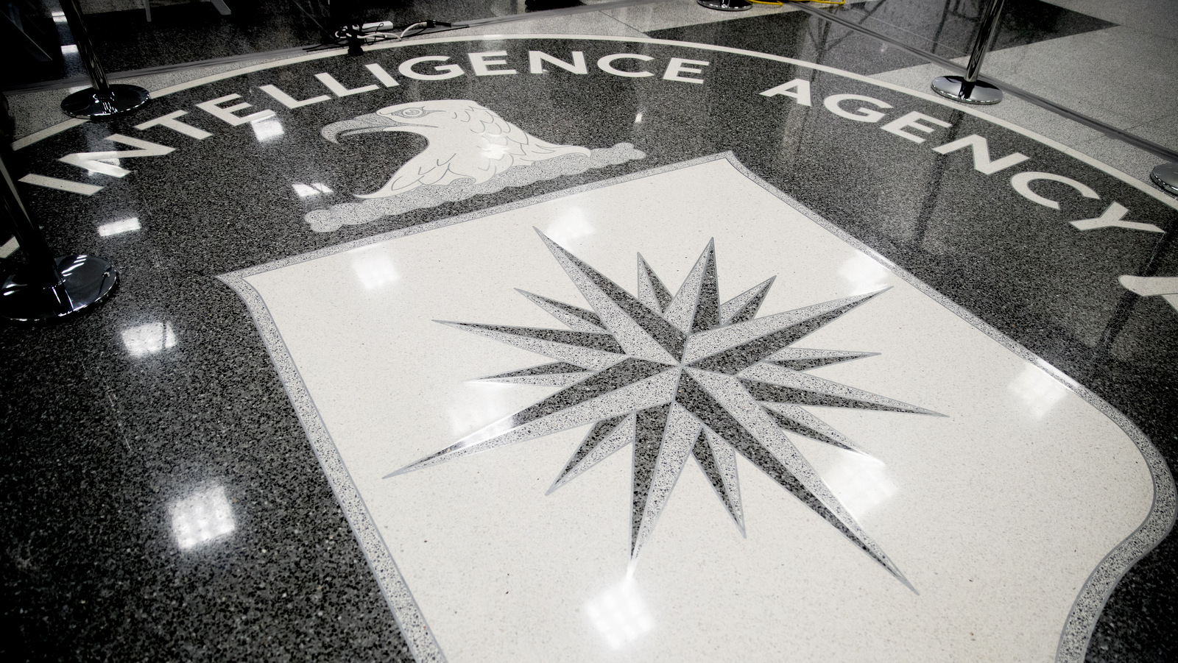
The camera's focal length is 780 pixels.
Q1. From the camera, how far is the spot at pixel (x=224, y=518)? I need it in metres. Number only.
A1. 1.68

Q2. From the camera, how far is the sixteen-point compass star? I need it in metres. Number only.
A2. 1.93

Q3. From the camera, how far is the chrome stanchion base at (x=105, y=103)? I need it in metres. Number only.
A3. 3.06

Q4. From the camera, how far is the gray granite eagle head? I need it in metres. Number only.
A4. 2.92

